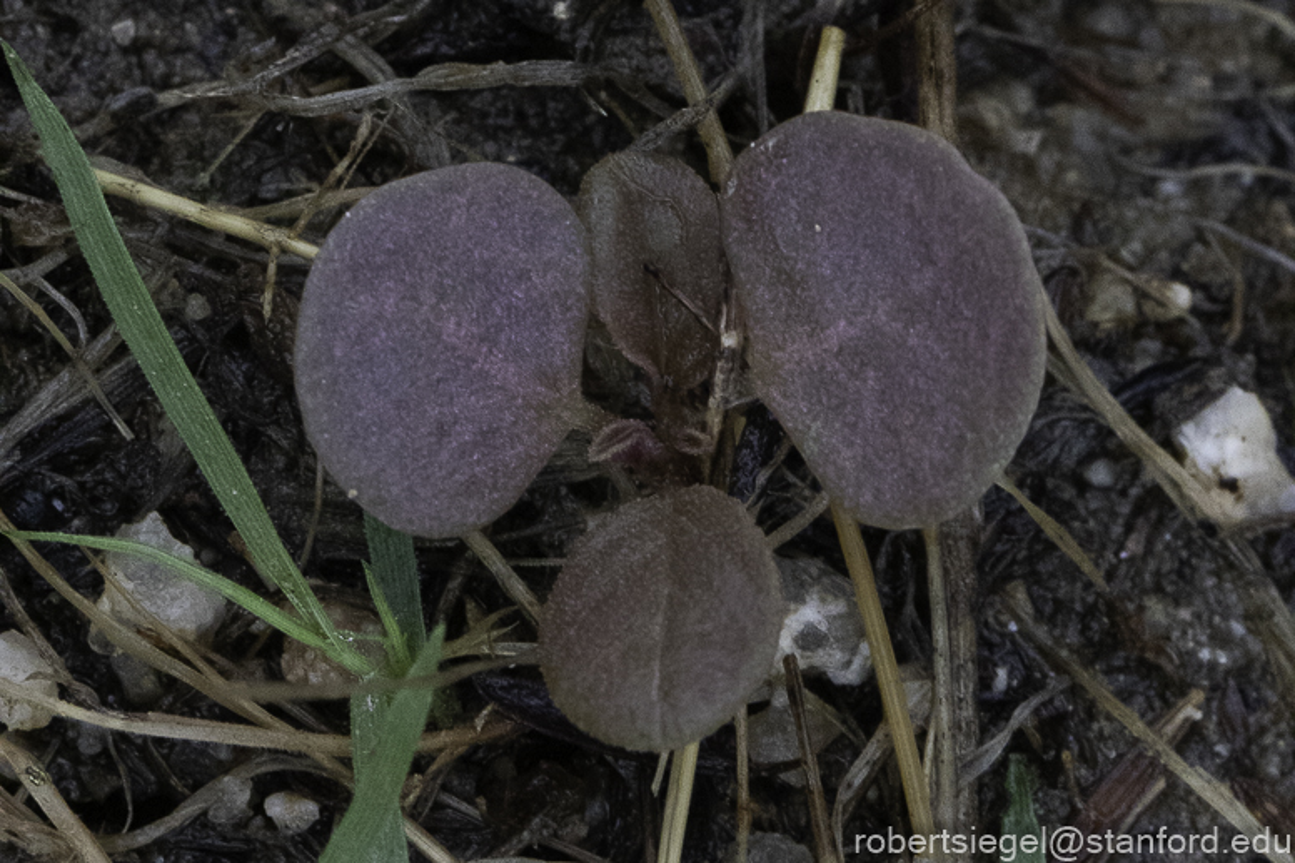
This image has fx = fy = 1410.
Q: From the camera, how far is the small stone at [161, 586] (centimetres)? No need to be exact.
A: 6 cm
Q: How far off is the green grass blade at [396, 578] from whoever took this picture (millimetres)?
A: 59 mm
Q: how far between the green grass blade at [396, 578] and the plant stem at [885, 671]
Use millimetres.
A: 21 mm
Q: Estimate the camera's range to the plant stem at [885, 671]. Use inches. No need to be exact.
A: 2 in
